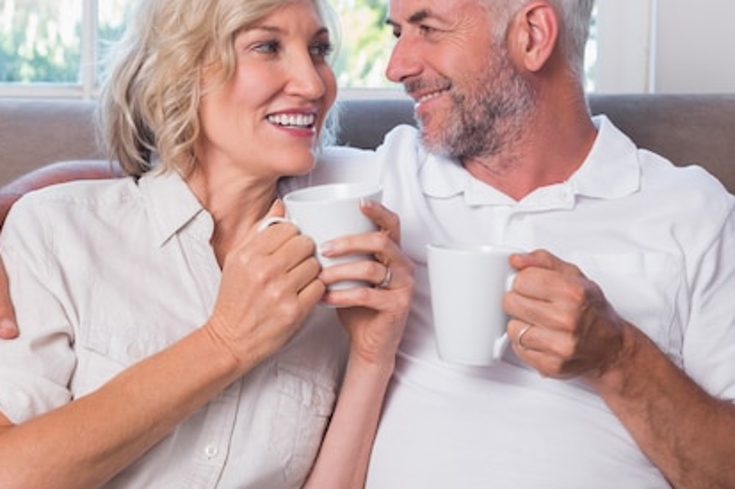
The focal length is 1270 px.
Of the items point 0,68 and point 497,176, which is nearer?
point 497,176

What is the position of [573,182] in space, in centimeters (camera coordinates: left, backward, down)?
(-28, -173, -8)

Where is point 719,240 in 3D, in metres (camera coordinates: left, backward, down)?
(-0.46, -1.69, -0.01)

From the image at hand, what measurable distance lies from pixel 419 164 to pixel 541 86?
205 mm

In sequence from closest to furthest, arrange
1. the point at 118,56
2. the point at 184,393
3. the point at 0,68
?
the point at 184,393 < the point at 118,56 < the point at 0,68

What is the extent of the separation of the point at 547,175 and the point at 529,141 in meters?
0.06

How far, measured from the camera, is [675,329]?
1666 mm

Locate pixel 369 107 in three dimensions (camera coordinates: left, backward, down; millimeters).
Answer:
(-3, -1993, -215)

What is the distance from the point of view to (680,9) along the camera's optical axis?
2337mm

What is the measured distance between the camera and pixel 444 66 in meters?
1.74

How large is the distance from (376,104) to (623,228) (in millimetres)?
491

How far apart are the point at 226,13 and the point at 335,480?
604 millimetres

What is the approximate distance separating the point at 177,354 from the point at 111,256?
0.22m

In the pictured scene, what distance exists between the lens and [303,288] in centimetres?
135

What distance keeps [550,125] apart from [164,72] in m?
0.55

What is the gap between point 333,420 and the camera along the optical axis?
1617mm

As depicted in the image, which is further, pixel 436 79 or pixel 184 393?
pixel 436 79

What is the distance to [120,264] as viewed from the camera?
60.5 inches

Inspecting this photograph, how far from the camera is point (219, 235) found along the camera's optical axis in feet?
5.43

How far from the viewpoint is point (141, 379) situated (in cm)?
137

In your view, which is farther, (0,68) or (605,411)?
(0,68)

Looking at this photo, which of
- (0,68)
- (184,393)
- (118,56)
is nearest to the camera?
(184,393)

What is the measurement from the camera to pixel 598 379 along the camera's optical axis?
4.95 ft
